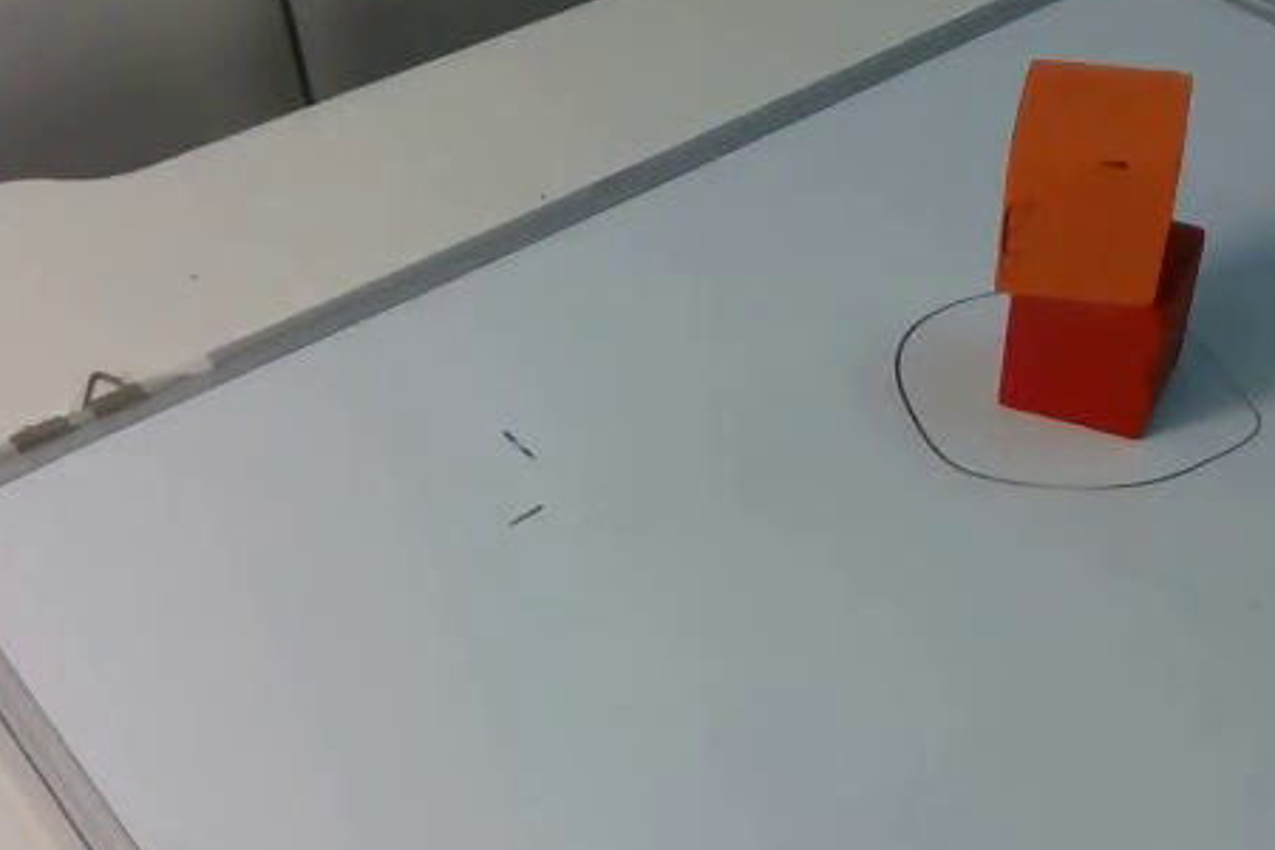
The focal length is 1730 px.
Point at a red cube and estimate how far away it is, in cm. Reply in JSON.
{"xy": [1089, 366], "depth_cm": 55.6}
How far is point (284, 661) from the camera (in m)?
0.518
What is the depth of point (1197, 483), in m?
0.560
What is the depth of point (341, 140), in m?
0.720
